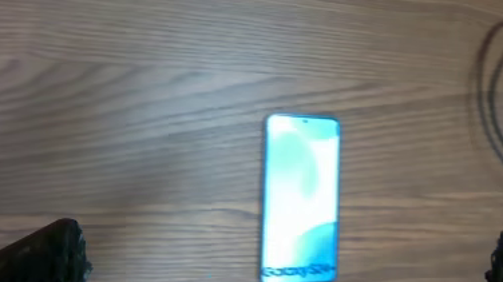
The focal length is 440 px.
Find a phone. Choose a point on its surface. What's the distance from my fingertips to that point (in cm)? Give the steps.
Where the fingertips would meet: pixel (293, 245), depth ≈ 9.5 cm
Phone: pixel (301, 136), depth ≈ 41.9 cm
Ahead = object depth - fingertip depth = 41.9 - 9.5 = 32.4 cm
Right of the fingertips ≈ 0.4 cm
Down from the fingertips ≈ 1.0 cm
Distance = √(ahead² + right² + down²) = √(32.4² + 0.4² + 1.0²) = 32.4 cm
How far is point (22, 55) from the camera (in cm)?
34.9
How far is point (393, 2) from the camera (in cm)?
48.6
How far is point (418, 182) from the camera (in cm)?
47.1
